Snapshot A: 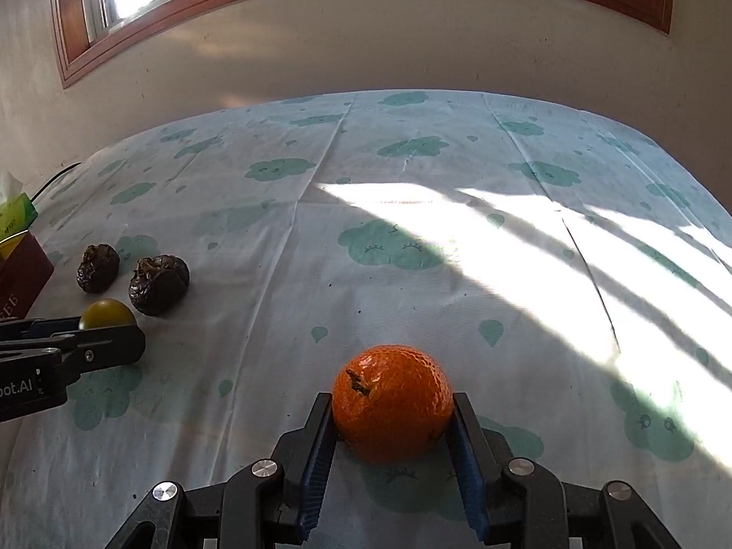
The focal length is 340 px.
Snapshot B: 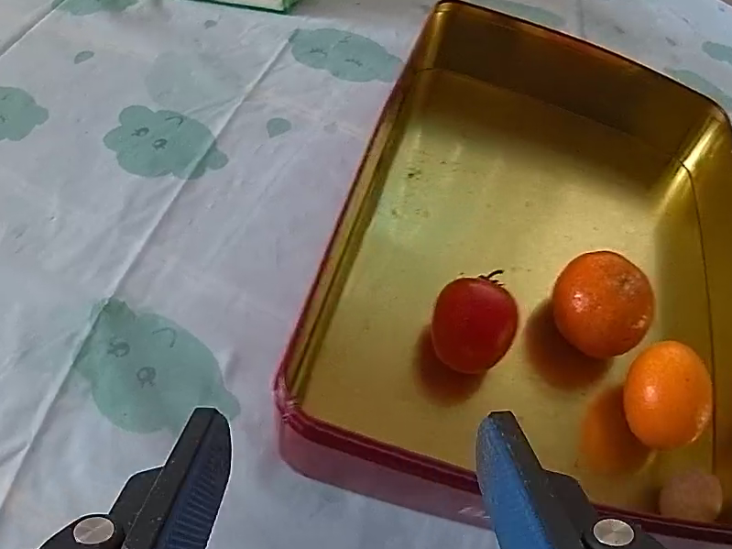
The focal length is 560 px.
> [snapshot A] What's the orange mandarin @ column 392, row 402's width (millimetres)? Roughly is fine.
~38 mm
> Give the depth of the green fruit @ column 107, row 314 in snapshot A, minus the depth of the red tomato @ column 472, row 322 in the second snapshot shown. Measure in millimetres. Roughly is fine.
-62 mm
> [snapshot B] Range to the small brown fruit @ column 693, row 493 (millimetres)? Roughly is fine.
~166 mm
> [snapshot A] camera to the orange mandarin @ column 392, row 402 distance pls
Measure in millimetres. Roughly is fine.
~96 mm
